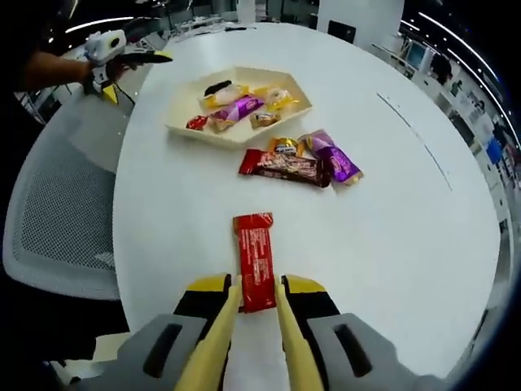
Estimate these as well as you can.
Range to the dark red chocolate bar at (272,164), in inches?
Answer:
7.1 inches, roughly.
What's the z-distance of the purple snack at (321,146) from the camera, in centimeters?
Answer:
I'd say 18.5 centimeters.
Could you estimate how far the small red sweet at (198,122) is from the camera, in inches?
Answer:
Around 7.9 inches.
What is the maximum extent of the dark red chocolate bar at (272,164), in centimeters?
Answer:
Looks like 9.8 centimeters.
